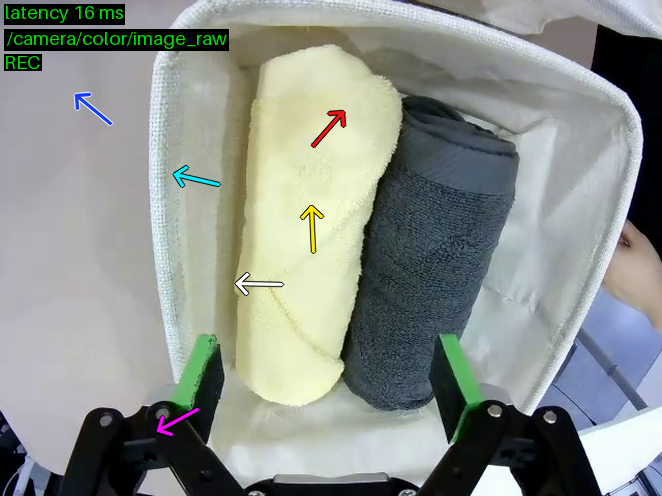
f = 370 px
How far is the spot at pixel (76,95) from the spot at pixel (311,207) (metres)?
0.182 m
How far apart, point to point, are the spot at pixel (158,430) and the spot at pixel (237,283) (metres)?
0.135 m
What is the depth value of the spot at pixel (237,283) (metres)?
0.214 m
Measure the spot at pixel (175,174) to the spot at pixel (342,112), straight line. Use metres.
0.082 m
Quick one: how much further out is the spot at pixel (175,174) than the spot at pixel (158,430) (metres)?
0.044 m
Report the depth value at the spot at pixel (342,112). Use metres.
0.165 m
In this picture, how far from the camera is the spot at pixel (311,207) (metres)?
0.185 m
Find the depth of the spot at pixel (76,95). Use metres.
0.192 m
